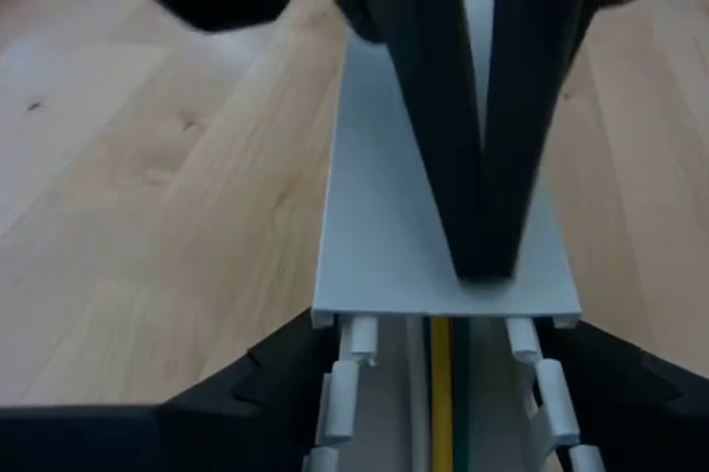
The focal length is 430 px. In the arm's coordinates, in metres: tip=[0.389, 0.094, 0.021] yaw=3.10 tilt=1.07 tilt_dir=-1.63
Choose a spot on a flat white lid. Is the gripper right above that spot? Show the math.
Flat white lid: pixel (393, 199)
Going straight down, the gripper lands at: (435, 317)
Error right in the picture ~ -0.011 m
Error up in the picture ~ 0.013 m
Picture right, in the arm's axes = (cos(yaw), sin(yaw)) = (cos(3.10), sin(3.10)) = (-0.999, 0.042)
Picture up, in the arm's axes = (-sin(yaw), cos(yaw)) = (-0.042, -0.999)
Move = error right * picture right + error up * picture up = -0.011 * (-0.999, 0.042) + 0.013 * (-0.042, -0.999) = (0.010, -0.013) m
New position = tip + move = (0.389, 0.094) + (0.010, -0.013) = (0.399, 0.081) m
Distance to move = sqrt(0.010**2 + (-0.013)**2) = 0.016 m
Lined up (within 0.02 m)? 0.016 < 0.02, so yes
